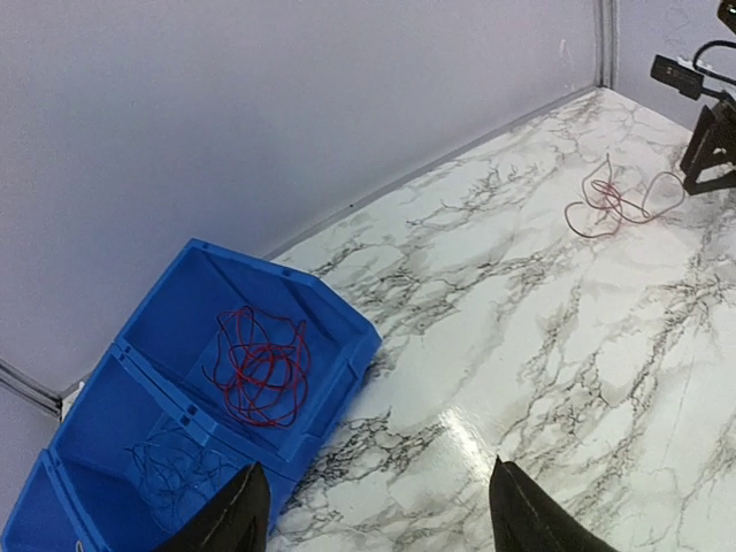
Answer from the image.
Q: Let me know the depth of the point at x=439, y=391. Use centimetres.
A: About 33.9 cm.
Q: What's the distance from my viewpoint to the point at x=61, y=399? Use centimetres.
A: About 53.0 cm.
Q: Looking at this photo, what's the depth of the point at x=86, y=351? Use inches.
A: About 19.9 in.
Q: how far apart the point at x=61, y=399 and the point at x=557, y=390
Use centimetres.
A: About 77.8 cm.
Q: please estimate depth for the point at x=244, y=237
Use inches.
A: About 20.3 in.
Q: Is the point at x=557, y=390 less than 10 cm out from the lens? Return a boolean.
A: False
